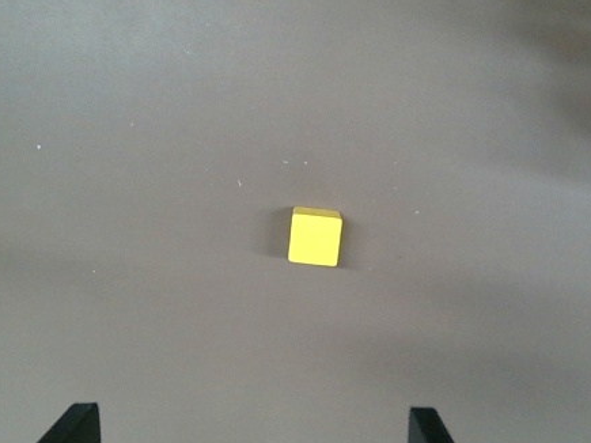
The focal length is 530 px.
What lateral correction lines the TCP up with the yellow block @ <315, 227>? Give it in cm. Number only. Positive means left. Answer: -3.6
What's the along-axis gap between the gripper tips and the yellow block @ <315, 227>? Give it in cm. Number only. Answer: 36.7
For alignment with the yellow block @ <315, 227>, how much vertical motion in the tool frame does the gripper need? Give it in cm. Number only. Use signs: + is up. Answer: 1.9
